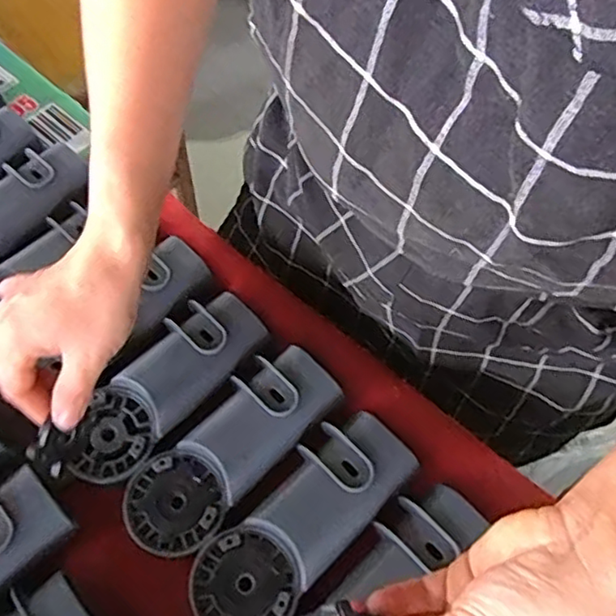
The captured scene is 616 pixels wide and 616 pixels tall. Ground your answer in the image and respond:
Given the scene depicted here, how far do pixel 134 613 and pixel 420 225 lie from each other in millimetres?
319

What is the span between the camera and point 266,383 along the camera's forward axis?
42.4 centimetres

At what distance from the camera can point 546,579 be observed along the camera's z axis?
257 mm

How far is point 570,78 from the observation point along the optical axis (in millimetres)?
142

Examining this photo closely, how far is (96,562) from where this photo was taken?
1.337ft

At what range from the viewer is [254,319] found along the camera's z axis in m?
0.444

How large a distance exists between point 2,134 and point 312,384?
0.339 metres

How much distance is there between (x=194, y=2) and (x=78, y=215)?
8.38 inches

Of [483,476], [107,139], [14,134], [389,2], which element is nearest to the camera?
[389,2]

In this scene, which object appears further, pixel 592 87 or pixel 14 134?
pixel 14 134

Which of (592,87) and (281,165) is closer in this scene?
(592,87)

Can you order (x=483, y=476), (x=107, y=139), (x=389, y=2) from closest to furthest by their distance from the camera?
(x=389, y=2) < (x=107, y=139) < (x=483, y=476)

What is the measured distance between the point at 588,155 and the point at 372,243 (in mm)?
223

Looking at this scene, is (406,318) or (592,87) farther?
(406,318)

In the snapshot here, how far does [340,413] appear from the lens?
0.441m

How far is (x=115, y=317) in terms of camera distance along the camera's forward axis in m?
0.332

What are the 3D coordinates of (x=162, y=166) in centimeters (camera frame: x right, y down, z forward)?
(-8.3, -8.0, 34.1)

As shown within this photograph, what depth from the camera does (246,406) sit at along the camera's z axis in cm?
41.6

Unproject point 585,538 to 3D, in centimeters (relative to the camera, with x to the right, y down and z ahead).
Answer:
(11.5, 9.6, 26.6)

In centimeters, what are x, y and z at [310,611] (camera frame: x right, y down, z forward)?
(0.1, 18.2, 37.1)

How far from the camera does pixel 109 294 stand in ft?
1.067

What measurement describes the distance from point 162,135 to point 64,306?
10.8cm

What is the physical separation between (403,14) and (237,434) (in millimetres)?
286
